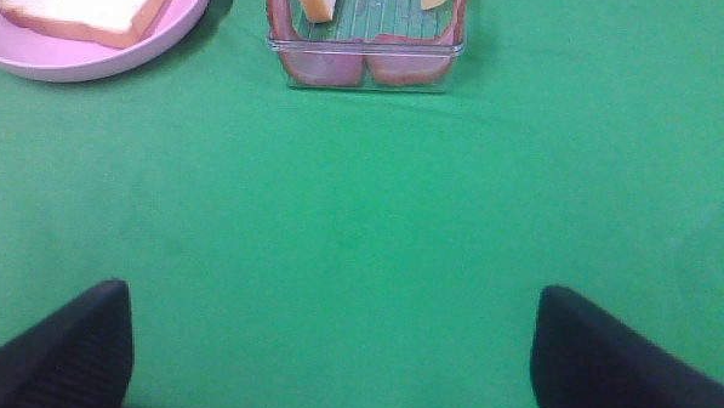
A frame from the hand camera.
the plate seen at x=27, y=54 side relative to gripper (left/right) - left
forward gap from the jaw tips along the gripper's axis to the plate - 37.9 cm
